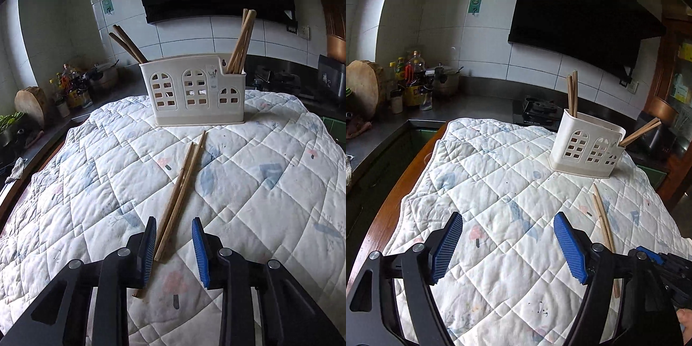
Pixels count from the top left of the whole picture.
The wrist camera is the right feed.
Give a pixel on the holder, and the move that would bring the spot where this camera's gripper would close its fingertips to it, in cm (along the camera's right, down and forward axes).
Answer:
(586,145), offset (16.8, -9.8, 22.8)

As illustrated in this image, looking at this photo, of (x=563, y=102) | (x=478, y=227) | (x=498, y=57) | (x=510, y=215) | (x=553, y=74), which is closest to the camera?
(x=478, y=227)

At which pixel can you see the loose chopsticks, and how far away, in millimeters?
(602, 218), 301 millimeters

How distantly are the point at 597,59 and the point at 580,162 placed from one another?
35.43 inches

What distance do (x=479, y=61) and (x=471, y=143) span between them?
2.555 ft

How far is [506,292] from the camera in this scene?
170 millimetres

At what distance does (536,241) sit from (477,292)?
119mm

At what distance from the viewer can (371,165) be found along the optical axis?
13.82 inches

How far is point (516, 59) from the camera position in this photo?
2.856 ft

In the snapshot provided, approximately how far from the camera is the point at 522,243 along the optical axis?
235 mm

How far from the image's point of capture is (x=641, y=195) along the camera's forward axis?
410 mm

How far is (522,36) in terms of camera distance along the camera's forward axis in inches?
28.34

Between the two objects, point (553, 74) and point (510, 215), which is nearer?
point (510, 215)

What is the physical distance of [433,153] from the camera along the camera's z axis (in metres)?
0.355

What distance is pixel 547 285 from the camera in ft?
0.608

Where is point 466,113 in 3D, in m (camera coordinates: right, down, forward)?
(-0.229, -0.264, 0.667)

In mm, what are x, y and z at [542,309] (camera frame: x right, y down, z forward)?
(34, 175, 156)

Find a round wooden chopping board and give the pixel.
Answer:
(364, 85)

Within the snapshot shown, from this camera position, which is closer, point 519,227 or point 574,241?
point 574,241

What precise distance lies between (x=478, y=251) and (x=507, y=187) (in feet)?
0.483
